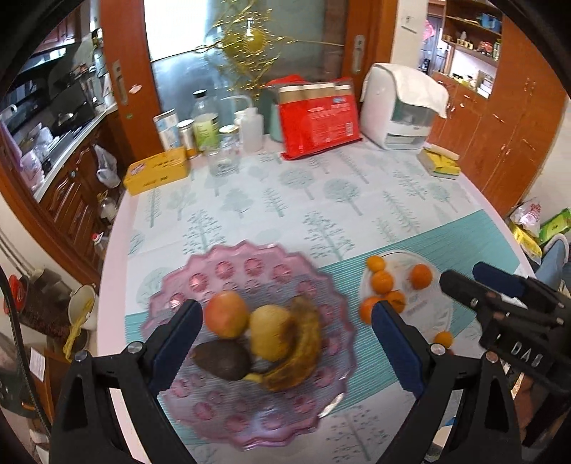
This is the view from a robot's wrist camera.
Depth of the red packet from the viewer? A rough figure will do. Roughly 52 centimetres
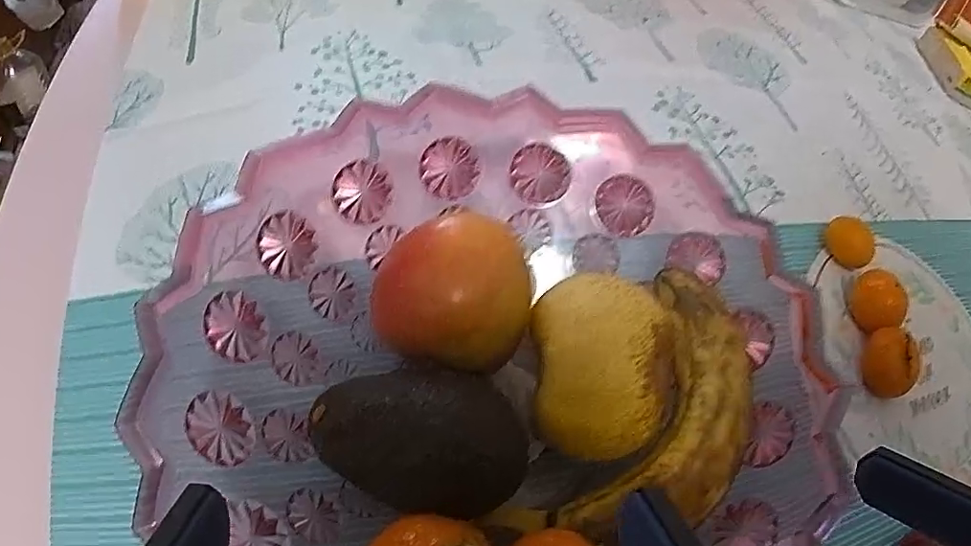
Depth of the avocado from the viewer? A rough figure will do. Roughly 20 centimetres
